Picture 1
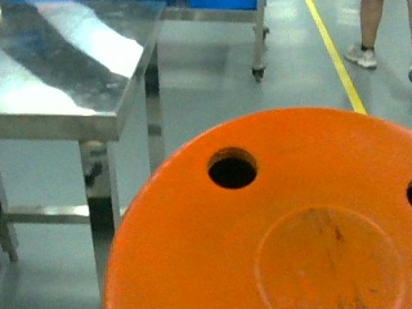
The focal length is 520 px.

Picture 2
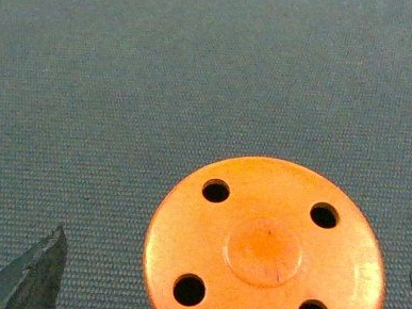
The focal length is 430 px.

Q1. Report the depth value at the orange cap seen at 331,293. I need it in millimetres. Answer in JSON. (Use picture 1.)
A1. {"result_mm": 74}

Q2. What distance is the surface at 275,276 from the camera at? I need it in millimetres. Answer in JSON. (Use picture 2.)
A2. {"result_mm": 74}

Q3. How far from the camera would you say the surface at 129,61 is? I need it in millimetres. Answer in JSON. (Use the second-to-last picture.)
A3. {"result_mm": 845}

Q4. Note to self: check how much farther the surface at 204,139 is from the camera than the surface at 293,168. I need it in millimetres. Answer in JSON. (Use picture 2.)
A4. {"result_mm": 110}

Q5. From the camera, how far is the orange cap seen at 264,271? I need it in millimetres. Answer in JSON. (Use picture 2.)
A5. {"result_mm": 74}

